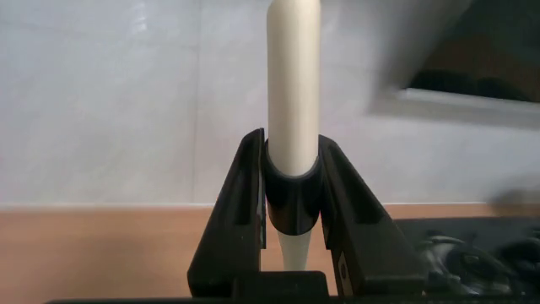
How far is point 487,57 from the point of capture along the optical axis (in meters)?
0.590

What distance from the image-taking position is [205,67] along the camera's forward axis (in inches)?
22.86

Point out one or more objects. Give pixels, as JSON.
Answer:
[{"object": "handle", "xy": [294, 76]}]

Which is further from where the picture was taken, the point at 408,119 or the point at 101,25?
the point at 408,119

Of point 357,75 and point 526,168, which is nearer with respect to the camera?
point 357,75

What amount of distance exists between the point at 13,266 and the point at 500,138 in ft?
4.353

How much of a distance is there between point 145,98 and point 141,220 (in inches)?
11.12

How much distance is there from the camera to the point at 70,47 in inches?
20.05

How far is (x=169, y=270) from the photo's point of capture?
53.8cm

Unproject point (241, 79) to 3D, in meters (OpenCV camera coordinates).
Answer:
(-0.064, -0.170, 0.612)

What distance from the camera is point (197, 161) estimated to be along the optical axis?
0.696m

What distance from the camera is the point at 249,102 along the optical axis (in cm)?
64.4

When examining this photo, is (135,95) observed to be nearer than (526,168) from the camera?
Yes

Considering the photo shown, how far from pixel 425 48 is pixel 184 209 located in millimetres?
728

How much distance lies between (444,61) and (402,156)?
34.2 centimetres

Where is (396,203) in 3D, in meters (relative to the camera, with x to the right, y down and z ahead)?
(0.447, 0.168, 0.956)

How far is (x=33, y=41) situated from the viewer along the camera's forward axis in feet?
1.616

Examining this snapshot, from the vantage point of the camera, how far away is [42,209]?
0.589m
